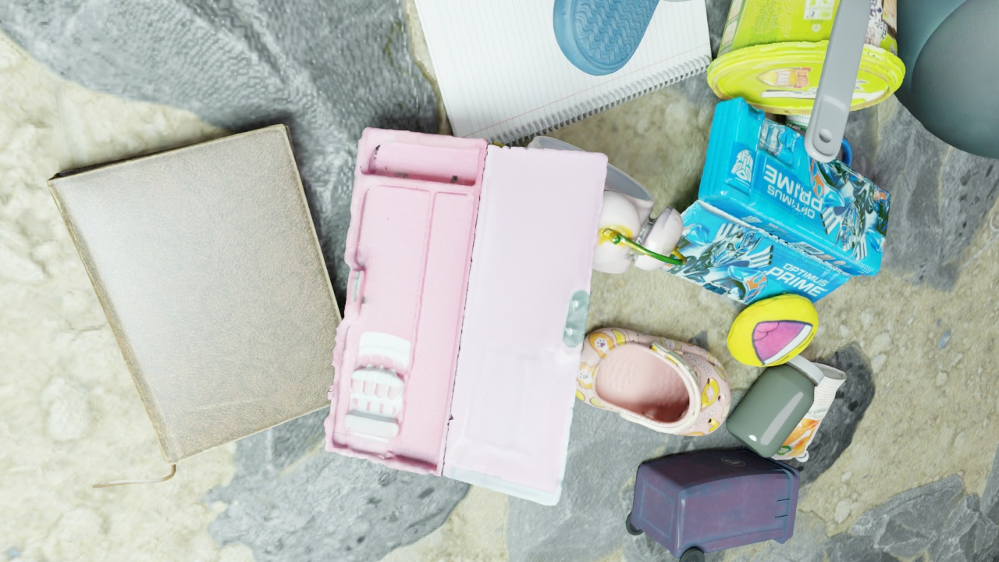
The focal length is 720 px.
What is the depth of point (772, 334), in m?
0.713
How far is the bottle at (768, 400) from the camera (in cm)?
76.9
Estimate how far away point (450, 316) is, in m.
0.468
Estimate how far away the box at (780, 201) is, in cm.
66.5
